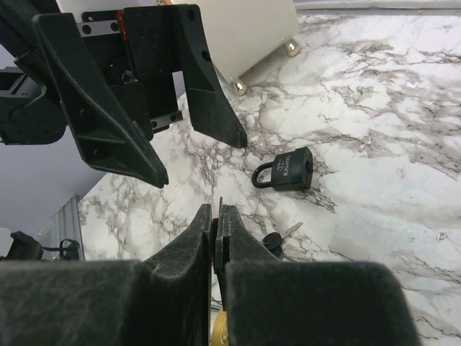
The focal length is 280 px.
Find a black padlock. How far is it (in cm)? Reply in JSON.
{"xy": [292, 167], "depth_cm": 36.6}
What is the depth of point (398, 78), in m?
0.385
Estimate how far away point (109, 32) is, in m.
0.203
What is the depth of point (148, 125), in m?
0.238
